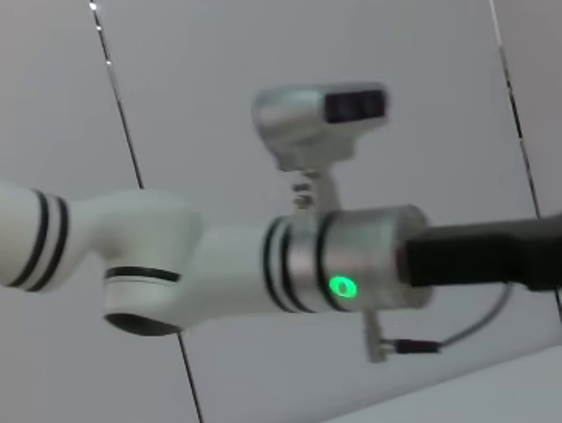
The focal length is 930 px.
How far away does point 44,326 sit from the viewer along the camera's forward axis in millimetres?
894

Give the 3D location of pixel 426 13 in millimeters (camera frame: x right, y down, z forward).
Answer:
(148, -202, 950)

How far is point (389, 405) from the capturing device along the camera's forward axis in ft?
3.094

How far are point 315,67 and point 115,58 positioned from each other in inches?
7.63

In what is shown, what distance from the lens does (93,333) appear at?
0.905m

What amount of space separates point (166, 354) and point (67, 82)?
0.276m

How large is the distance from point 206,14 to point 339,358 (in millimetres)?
369

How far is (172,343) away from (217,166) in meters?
0.178

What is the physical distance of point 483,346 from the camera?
98.6 cm

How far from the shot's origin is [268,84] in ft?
3.041

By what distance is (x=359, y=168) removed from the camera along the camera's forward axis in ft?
3.113

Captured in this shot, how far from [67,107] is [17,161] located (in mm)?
68

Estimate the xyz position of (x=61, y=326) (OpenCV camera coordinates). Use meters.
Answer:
(-0.207, 0.108, 0.898)

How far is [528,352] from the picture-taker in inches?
39.13

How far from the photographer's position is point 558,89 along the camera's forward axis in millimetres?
894

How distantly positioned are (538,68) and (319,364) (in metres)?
0.368

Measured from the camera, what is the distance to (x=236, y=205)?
93.0cm

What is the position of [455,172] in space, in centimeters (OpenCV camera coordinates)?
(18.2, -4.0, 96.7)
